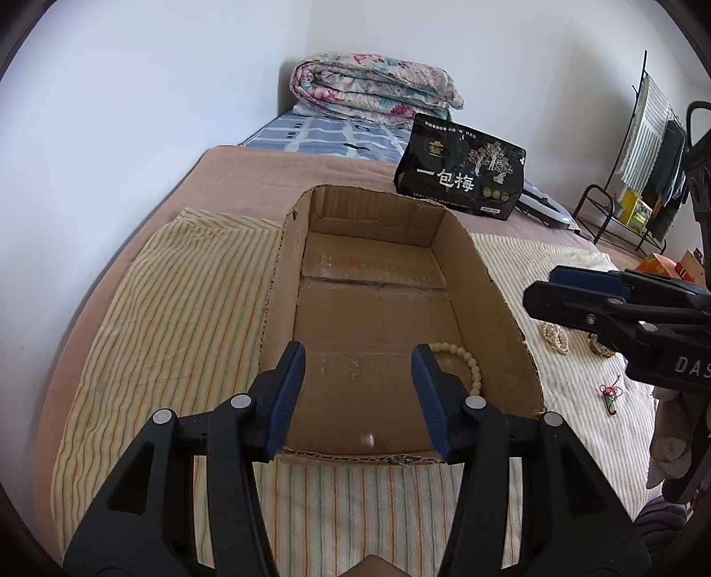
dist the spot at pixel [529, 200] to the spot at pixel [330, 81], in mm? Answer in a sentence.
The direct distance between the spot at pixel [529, 200] and the spot at pixel [330, 81] works out to 875 millimeters.

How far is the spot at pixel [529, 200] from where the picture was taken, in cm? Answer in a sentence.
From the viewpoint of this photo, the spot at pixel [529, 200] is 50.5 centimeters away.

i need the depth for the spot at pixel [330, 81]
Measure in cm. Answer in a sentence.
Measured from the camera, the spot at pixel [330, 81] is 88.4 centimeters away.

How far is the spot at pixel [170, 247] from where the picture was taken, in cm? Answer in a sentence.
The range from the camera to the spot at pixel [170, 247] is 26.4 centimeters.

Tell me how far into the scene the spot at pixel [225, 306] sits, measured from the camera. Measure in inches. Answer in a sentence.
Along the camera's viewing axis, the spot at pixel [225, 306] is 8.7 inches out.

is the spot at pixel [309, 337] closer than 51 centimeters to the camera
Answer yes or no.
Yes.

